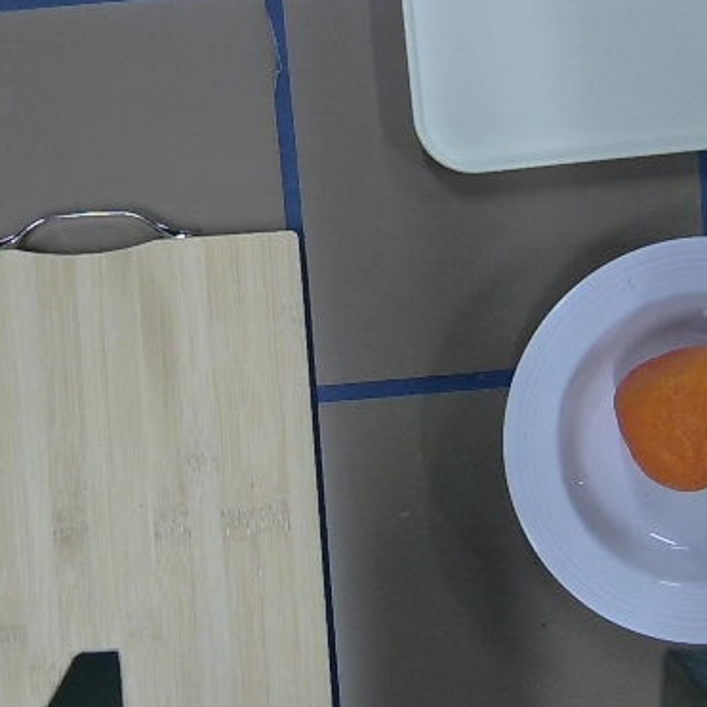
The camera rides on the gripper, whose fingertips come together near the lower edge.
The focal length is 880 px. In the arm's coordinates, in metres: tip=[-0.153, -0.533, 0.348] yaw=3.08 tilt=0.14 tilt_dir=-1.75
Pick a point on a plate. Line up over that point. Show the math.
Plate: pixel (706, 566)
Spot straight below the gripper: (333, 467)
Error right in the image ≈ 0.210 m
Error up in the image ≈ -0.058 m
Image right, in the arm's axes = (cos(yaw), sin(yaw)) = (cos(3.08), sin(3.08)) = (-0.998, 0.062)
Image up, in the arm's axes = (-sin(yaw), cos(yaw)) = (-0.062, -0.998)
Move = error right × image right + error up × image up = 0.210 × (-0.998, 0.062) + (-0.058) × (-0.062, -0.998) = (-0.206, 0.071) m
Goal = tip + move = (-0.153, -0.533) + (-0.206, 0.071) = (-0.359, -0.462) m
Distance to move = √((-0.206)² + 0.071²) = 0.218 m
Lined up before moving (within 0.02 m)? 0.218 ≥ 0.02, so no
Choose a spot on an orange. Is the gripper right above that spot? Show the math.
Orange: pixel (688, 414)
Spot straight below the gripper: (333, 467)
Error right in the image ≈ 0.180 m
Error up in the image ≈ 0.031 m
Image right, in the arm's axes = (cos(yaw), sin(yaw)) = (cos(3.08), sin(3.08)) = (-0.998, 0.062)
Image up, in the arm's axes = (-sin(yaw), cos(yaw)) = (-0.062, -0.998)
Move = error right × image right + error up × image up = 0.180 × (-0.998, 0.062) + 0.031 × (-0.062, -0.998) = (-0.182, -0.020) m
Goal = tip + move = (-0.153, -0.533) + (-0.182, -0.020) = (-0.335, -0.553) m
Distance to move = √((-0.182)² + (-0.020)²) = 0.183 m
Lined up (within 0.02 m)? 0.183 ≥ 0.02, so no
